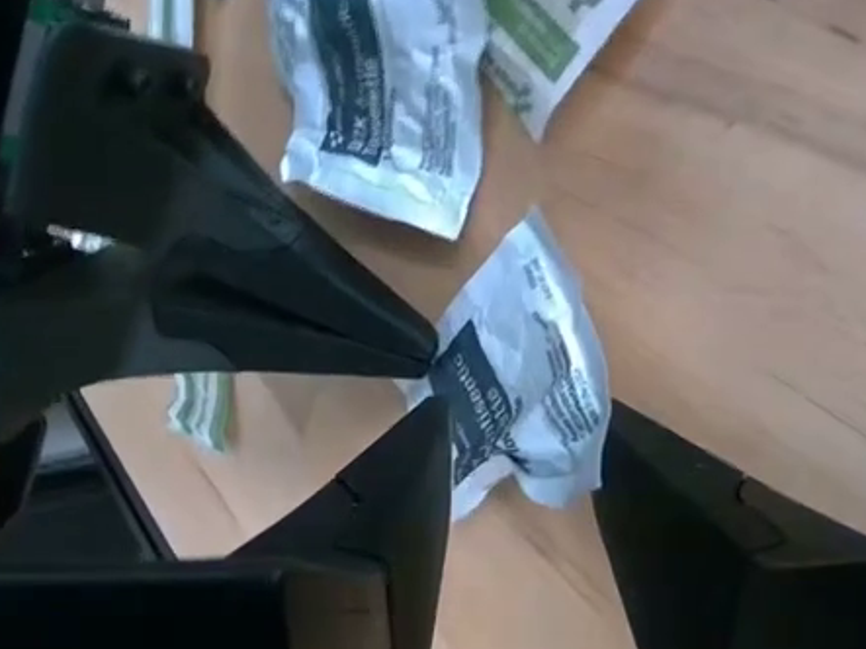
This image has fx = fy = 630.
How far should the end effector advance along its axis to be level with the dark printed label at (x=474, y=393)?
1.3 centimeters
